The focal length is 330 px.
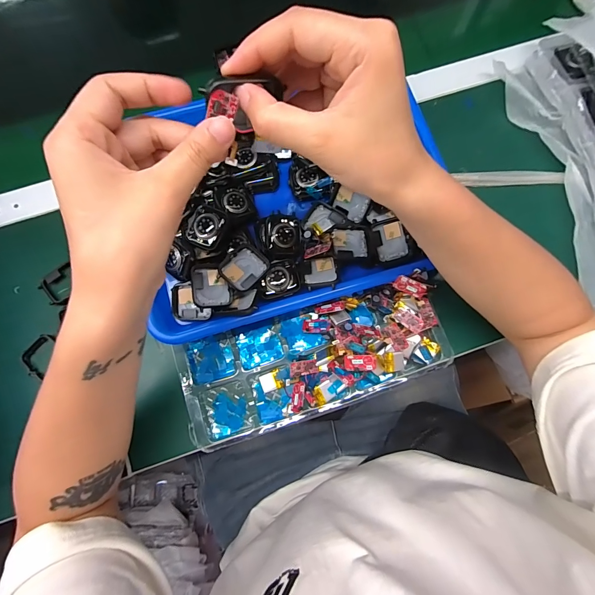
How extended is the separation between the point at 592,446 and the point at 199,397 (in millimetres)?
305

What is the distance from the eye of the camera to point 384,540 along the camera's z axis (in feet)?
0.85

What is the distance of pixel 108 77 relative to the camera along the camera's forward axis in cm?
16.3

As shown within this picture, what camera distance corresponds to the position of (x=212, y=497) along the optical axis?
481 millimetres

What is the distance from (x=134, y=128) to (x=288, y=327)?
21.5cm

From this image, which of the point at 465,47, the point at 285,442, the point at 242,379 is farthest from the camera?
the point at 465,47

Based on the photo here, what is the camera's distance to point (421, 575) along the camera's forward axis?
0.22 m

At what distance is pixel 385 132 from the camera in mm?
176

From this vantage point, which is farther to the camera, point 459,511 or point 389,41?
point 459,511

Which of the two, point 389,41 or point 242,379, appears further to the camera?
point 242,379

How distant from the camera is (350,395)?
1.056 ft

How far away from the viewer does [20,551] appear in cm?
21.9

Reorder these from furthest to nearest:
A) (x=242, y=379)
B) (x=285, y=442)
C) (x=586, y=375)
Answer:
1. (x=285, y=442)
2. (x=242, y=379)
3. (x=586, y=375)

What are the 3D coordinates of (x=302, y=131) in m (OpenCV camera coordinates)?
(0.003, -0.086, 0.172)

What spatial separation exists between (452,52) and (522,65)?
0.62 meters

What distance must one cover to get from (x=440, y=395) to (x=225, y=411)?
0.35 m

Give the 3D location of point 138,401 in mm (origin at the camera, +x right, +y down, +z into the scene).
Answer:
(-159, 104, 333)

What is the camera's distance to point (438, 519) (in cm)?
24.5

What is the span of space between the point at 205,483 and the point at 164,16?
109.4 centimetres

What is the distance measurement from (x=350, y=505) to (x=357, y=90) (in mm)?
327

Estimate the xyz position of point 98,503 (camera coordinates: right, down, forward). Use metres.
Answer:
(-0.151, 0.157, 0.254)

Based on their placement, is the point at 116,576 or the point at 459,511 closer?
the point at 116,576

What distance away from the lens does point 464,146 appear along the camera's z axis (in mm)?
395
